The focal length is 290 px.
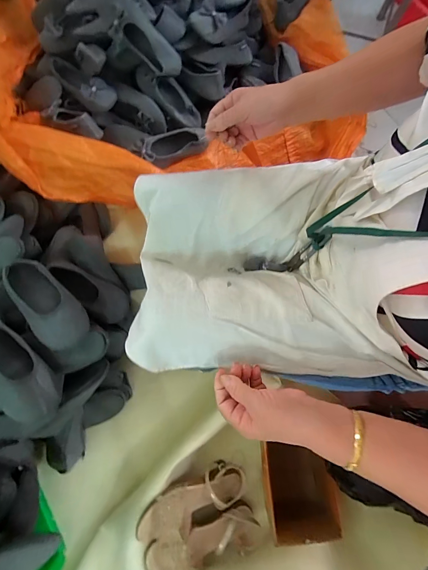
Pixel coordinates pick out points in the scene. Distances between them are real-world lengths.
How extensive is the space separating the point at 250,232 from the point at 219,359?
0.661 feet

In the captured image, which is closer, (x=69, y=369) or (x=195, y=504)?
(x=69, y=369)

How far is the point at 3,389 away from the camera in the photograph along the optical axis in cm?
54.1

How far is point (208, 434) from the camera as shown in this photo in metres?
0.71

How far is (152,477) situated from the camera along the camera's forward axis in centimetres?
72.9

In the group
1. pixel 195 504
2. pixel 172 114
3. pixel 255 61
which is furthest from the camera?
pixel 255 61

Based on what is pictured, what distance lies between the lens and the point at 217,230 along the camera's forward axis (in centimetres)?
46.8

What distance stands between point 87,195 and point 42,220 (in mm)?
168

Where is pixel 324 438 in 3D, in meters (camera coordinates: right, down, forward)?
(0.118, 0.161, 0.346)

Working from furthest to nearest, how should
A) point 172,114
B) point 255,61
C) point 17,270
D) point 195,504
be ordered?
point 255,61 → point 172,114 → point 195,504 → point 17,270

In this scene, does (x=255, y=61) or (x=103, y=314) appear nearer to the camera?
(x=103, y=314)

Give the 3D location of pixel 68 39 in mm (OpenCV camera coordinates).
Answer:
(-441, -742, 782)

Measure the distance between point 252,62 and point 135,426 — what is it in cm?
116.6

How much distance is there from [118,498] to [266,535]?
14.07 inches

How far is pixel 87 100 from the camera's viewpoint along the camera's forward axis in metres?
0.79

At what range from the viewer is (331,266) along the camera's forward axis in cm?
42.3

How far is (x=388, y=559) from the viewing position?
0.69 metres

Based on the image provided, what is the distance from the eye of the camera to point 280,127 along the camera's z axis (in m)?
0.40

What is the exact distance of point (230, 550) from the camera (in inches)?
28.86

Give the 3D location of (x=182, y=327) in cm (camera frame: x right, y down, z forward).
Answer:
(-4.5, 5.4, 41.7)

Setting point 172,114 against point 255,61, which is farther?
point 255,61

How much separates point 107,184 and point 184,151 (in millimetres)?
233

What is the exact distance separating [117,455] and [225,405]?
0.57 meters
